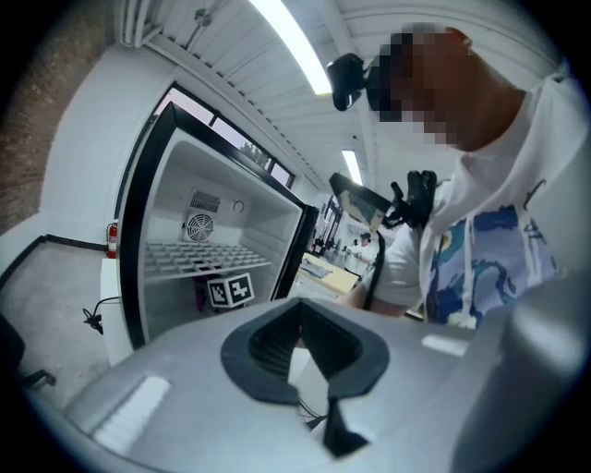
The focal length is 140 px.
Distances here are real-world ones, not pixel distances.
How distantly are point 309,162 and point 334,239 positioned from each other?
2.395m

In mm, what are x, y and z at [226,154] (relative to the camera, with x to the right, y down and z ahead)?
(-82, -92, 144)

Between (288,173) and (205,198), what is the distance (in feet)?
11.398

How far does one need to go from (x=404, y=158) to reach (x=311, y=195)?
104.44 inches

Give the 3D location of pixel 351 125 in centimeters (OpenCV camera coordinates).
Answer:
(74.2, -142.2, 152.3)

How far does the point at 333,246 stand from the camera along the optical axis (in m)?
4.249

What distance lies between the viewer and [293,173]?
139.35 inches

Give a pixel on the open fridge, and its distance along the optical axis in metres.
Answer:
(203, 250), 0.301 metres

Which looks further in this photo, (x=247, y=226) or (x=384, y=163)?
(x=384, y=163)

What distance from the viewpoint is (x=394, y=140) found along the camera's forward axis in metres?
1.425

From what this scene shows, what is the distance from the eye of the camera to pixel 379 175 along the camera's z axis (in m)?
2.413

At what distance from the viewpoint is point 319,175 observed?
3.671m

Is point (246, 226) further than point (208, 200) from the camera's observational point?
Yes

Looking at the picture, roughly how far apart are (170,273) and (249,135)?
9.485ft

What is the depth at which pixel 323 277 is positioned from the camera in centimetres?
128.5

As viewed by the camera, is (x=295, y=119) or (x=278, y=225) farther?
(x=295, y=119)

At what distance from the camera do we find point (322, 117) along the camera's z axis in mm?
1594

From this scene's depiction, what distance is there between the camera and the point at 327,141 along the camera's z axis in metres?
2.107
